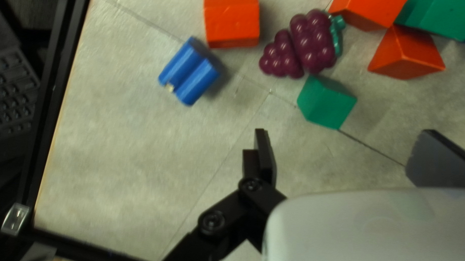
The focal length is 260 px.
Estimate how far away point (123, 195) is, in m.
0.314
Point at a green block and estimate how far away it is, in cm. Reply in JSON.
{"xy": [325, 103], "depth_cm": 21.4}
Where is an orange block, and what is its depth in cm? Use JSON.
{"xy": [232, 23], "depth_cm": 18.8}
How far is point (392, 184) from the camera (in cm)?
31.0
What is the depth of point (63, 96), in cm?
25.5
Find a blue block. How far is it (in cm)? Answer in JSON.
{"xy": [189, 74], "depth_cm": 20.7}
